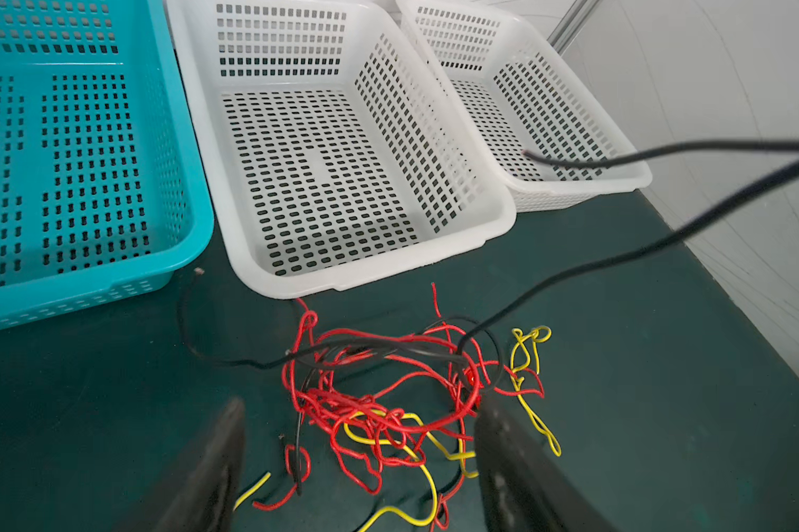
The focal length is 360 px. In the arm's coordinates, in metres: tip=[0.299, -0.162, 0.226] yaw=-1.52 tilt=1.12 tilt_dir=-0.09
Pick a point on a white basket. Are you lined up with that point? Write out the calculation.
White basket: pixel (352, 177)
Going straight down, the gripper lands at: (273, 473)
Gap right in the image: about 0.057 m
Gap up in the image: about 0.279 m
Image right, in the arm's axes = (cos(yaw), sin(yaw)) = (cos(-1.52), sin(-1.52)) = (0.051, -0.999)
Image up, in the arm's axes = (-sin(yaw), cos(yaw)) = (0.999, 0.051)
Move = gap right * image right + gap up * image up = 0.057 * (0.051, -0.999) + 0.279 * (0.999, 0.051) = (0.282, -0.043) m
New position = tip + move = (0.299, -0.162) + (0.282, -0.043) = (0.581, -0.205) m
Distance to move = sqrt(0.282^2 + (-0.043)^2) = 0.285 m
Lined up (within 0.02 m)? 0.285 >= 0.02, so no
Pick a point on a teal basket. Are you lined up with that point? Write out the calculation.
Teal basket: pixel (35, 208)
Going straight down, the gripper lands at: (273, 473)
Gap right in the image: about -0.229 m
Gap up in the image: about 0.179 m
Image right, in the arm's axes = (cos(yaw), sin(yaw)) = (cos(-1.52), sin(-1.52)) = (0.051, -0.999)
Image up, in the arm's axes = (-sin(yaw), cos(yaw)) = (0.999, 0.051)
Move = gap right * image right + gap up * image up = -0.229 * (0.051, -0.999) + 0.179 * (0.999, 0.051) = (0.167, 0.238) m
New position = tip + move = (0.299, -0.162) + (0.167, 0.238) = (0.466, 0.076) m
Distance to move = sqrt(0.167^2 + 0.238^2) = 0.291 m
Lined up (within 0.02 m)? 0.291 >= 0.02, so no
